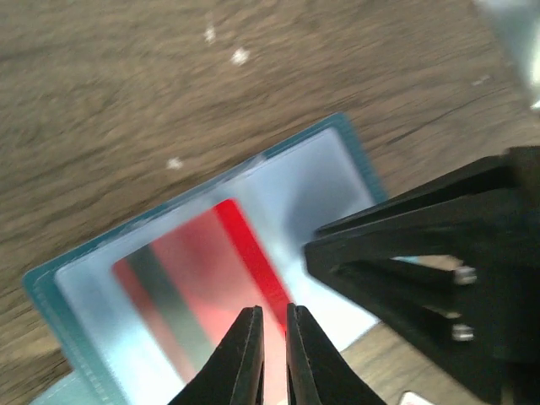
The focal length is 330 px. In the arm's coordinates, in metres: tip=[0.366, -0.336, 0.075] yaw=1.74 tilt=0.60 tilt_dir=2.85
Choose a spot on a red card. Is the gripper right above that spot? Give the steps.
Red card: at (190, 282)
Spot straight below the gripper: (243, 298)
Error right in the picture ~ -0.021 m
Error up in the picture ~ 0.007 m
Picture right, in the arm's axes = (cos(yaw), sin(yaw)) = (cos(1.74), sin(1.74)) = (-0.168, 0.986)
Picture up, in the arm's axes = (-sin(yaw), cos(yaw)) = (-0.986, -0.168)
Move = error right * picture right + error up * picture up = -0.021 * (-0.168, 0.986) + 0.007 * (-0.986, -0.168) = (-0.003, -0.022) m
New position = tip + move = (0.366, -0.336) + (-0.003, -0.022) = (0.363, -0.358) m
Distance to move = sqrt((-0.003)**2 + (-0.022)**2) = 0.022 m
Lined up (within 0.02 m)? 0.022 >= 0.02, so no
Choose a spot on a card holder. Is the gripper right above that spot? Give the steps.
Card holder: at (278, 186)
Spot straight below the gripper: (243, 298)
Error right in the picture ~ 0.021 m
Error up in the picture ~ 0.050 m
Picture right, in the arm's axes = (cos(yaw), sin(yaw)) = (cos(1.74), sin(1.74)) = (-0.168, 0.986)
Picture up, in the arm's axes = (-sin(yaw), cos(yaw)) = (-0.986, -0.168)
Move = error right * picture right + error up * picture up = 0.021 * (-0.168, 0.986) + 0.050 * (-0.986, -0.168) = (-0.053, 0.012) m
New position = tip + move = (0.366, -0.336) + (-0.053, 0.012) = (0.313, -0.324) m
Distance to move = sqrt((-0.053)**2 + 0.012**2) = 0.054 m
Lined up (within 0.02 m)? 0.054 >= 0.02, so no
